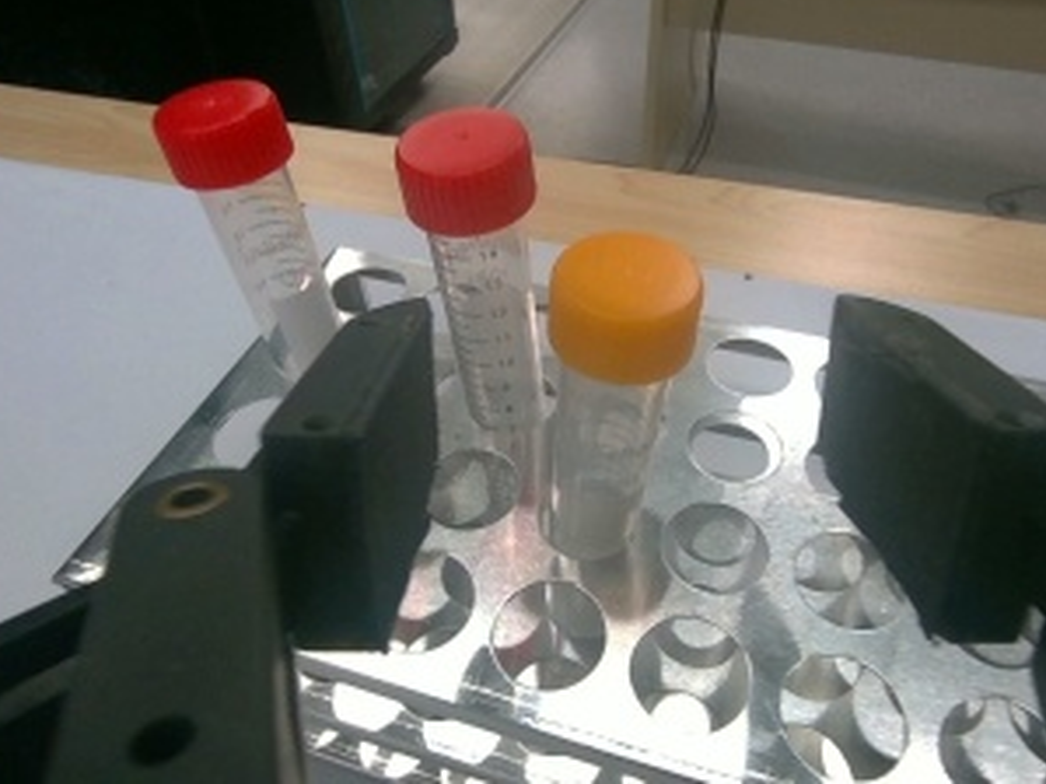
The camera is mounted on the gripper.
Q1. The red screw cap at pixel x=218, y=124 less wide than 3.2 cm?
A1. yes

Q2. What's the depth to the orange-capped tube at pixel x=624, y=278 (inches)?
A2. I'd say 4.0 in.

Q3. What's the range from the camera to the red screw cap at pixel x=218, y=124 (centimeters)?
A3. Estimated at 12.4 cm.

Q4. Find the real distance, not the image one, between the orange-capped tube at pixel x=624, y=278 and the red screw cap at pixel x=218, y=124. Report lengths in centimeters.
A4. Approximately 7.4 cm.

